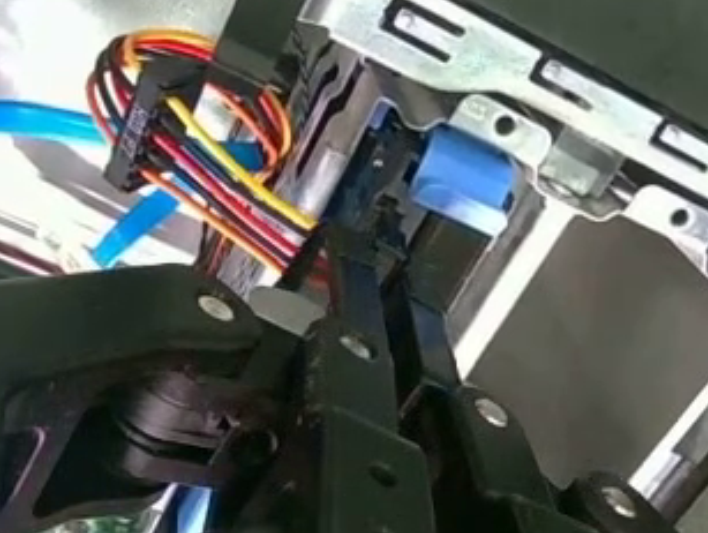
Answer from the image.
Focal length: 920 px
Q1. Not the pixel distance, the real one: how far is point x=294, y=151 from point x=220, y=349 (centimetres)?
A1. about 8.8 cm

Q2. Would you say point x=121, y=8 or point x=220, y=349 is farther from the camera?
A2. point x=121, y=8

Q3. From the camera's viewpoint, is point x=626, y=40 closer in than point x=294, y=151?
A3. yes

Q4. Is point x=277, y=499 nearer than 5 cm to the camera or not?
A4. no

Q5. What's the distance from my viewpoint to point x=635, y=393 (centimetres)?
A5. about 21.0 cm

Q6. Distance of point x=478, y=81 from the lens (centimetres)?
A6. about 14.0 cm

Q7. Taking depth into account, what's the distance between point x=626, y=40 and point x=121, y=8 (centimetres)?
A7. about 20.1 cm

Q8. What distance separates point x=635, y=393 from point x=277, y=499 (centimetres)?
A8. about 13.9 cm

